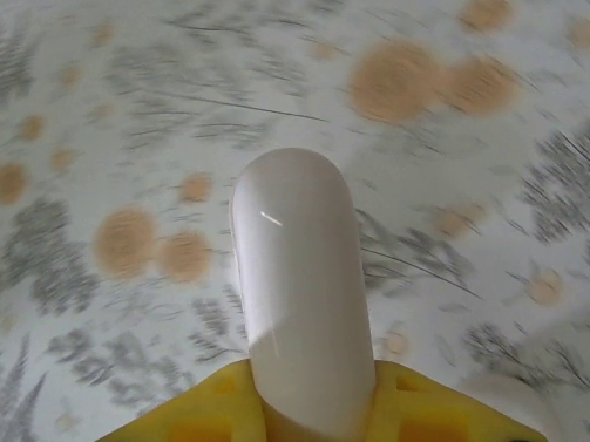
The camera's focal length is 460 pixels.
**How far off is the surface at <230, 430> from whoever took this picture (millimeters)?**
Around 71 mm.

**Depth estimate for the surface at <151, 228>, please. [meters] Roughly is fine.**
Around 0.26 m.

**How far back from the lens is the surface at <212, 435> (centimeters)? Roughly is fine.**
Around 7 cm.

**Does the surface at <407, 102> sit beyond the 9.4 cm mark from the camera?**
Yes.

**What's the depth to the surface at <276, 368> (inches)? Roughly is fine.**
Around 3 in.

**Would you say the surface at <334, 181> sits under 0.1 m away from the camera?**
Yes.

